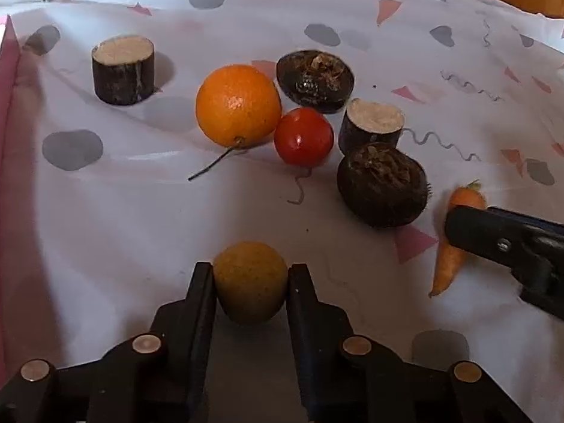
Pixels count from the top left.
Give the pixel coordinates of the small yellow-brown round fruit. x=251, y=290
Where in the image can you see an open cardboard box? Open cardboard box not visible
